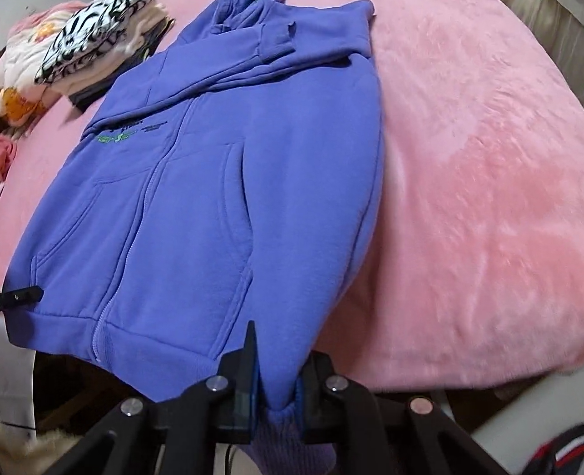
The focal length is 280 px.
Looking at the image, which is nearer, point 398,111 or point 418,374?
point 418,374

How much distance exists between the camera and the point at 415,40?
0.271 meters

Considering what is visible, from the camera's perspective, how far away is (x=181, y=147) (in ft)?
0.775

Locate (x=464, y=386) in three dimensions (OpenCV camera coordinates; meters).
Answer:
(0.135, 0.110, 0.161)

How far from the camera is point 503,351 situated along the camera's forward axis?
0.156 metres

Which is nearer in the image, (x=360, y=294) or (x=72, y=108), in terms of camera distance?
(x=360, y=294)

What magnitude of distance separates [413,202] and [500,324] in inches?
4.81

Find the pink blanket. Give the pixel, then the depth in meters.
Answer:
[501,217], 0.183 meters

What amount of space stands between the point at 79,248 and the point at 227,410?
0.253 meters

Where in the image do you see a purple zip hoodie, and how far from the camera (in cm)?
(219, 198), 18.7 cm

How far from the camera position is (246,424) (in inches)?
2.52

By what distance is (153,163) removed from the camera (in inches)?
9.46

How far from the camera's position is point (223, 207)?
0.183 metres

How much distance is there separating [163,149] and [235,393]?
0.244 m

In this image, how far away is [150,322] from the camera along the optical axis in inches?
6.24

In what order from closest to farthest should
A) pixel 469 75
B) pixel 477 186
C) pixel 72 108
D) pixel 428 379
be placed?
pixel 428 379, pixel 477 186, pixel 469 75, pixel 72 108

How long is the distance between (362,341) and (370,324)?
0.013 metres

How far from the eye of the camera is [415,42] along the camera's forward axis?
10.60 inches

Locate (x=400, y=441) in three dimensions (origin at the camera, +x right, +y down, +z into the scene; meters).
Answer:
(0.034, 0.059, 0.062)
